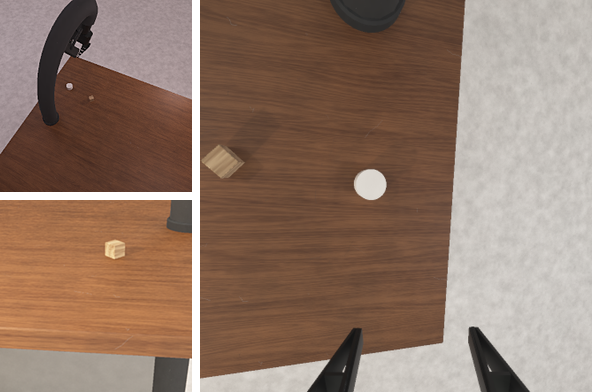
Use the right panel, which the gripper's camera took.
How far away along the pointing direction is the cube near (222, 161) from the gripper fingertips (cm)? Roughly 17.4 centimetres.
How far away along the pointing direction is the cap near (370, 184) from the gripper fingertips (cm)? Roughly 21.7 centimetres.
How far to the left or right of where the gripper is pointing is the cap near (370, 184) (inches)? Probably 2.0 inches to the left.
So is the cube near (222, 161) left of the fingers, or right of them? Left for the cube near (222, 161).
